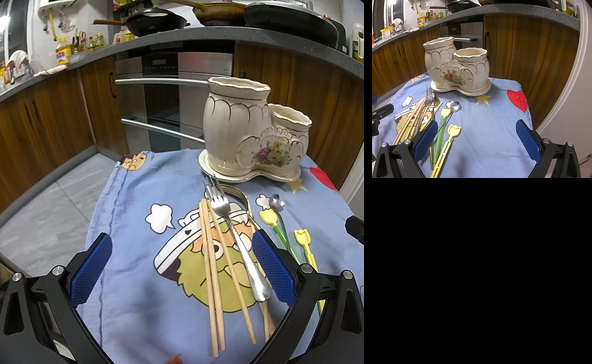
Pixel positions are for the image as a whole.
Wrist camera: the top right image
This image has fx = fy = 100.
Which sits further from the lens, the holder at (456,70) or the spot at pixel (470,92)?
spot at pixel (470,92)

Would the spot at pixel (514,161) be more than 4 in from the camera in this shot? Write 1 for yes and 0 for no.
1

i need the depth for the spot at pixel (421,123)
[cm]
18.4

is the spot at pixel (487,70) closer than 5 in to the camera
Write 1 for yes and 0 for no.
0

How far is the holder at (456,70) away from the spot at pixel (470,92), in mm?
68

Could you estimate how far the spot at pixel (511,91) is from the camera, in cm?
28.1

